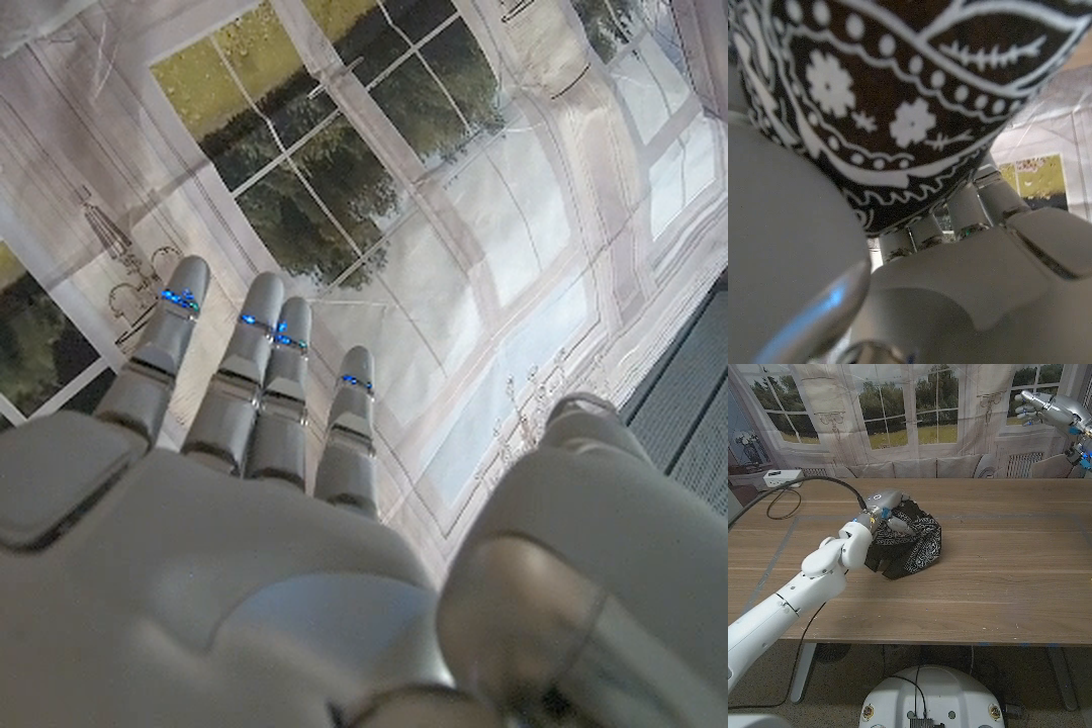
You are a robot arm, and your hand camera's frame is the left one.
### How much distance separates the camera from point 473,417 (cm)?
Approximately 57.1 centimetres

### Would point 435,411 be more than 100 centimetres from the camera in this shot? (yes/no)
No

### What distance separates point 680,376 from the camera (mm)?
Approximately 1869 millimetres

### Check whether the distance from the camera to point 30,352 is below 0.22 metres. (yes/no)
No

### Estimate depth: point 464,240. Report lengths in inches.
Approximately 20.9 inches

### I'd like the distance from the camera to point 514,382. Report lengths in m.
Approximately 0.628 metres

